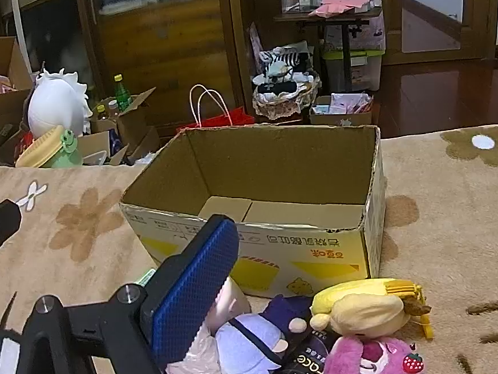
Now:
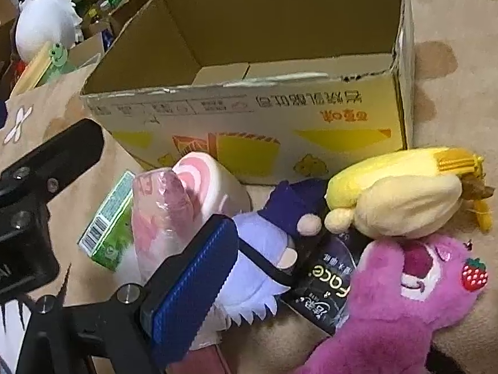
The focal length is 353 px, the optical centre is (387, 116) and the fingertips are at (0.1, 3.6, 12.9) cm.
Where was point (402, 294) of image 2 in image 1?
[360, 372]
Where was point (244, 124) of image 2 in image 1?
[255, 252]
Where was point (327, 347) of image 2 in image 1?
out of view
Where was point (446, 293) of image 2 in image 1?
[391, 373]
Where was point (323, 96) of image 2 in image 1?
[313, 240]
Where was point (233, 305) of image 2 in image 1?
out of view
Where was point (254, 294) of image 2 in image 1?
[253, 368]
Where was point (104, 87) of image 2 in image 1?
[140, 201]
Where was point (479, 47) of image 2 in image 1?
[438, 200]
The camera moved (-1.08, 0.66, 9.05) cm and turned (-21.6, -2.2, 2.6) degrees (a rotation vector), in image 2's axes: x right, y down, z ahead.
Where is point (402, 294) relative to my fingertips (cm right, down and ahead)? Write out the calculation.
Same point in image 1: (360, 372)
Lens distortion: too large to triangulate
Depth ~ 14.8 cm
Right of the camera ~ 0.7 cm
Down from the camera ~ 8.2 cm
From the fingertips = (right, down, depth) - fingertips = (0.7, 8.2, 14.8) - (0.1, 3.6, 12.9) = (0.6, 4.6, 1.9) cm
Between the fingers? no
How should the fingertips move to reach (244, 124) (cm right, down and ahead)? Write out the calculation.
Same point in image 1: (255, 252)
Lens distortion: too large to triangulate
Depth ~ 19.6 cm
Right of the camera ~ -8.4 cm
Down from the camera ~ 0.5 cm
From the fingertips = (right, down, depth) - fingertips = (-8.4, 0.5, 19.6) - (0.1, 3.6, 12.9) = (-8.5, -3.1, 6.7) cm
Between the fingers? no
